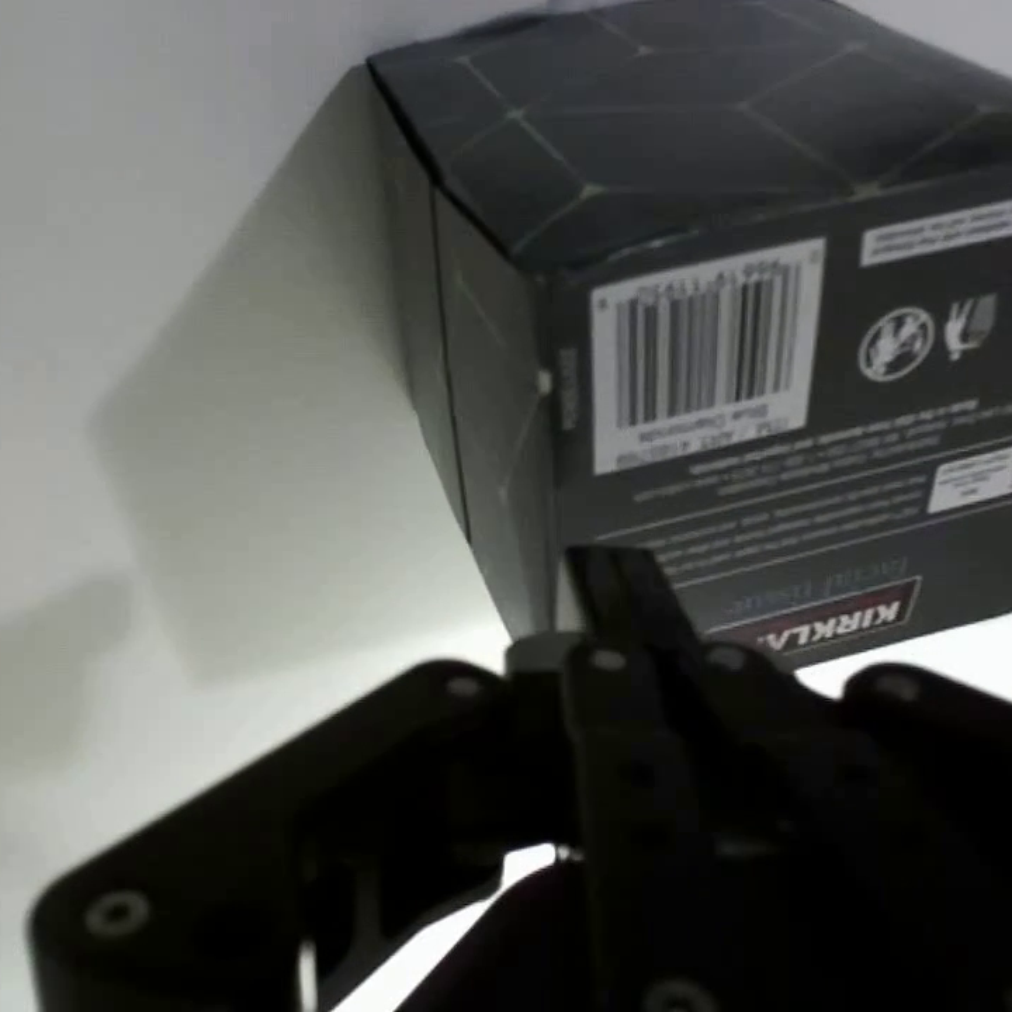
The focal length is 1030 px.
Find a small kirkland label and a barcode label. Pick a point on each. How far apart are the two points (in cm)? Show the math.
Small kirkland label: pixel (921, 236), depth ≈ 17.4 cm
Barcode label: pixel (709, 325), depth ≈ 17.6 cm
Offset across the image ≈ 3.8 cm
Depth offset = 17.6 - 17.4 = 0.2 cm
Total distance = √(offset across the image² + depth offset²) = √(3.8² + 0.2²) = 3.8 cm
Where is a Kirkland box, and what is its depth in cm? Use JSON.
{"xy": [772, 241], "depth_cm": 17.0}
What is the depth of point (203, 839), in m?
0.095
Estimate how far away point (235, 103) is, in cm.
26.0
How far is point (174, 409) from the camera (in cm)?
30.5
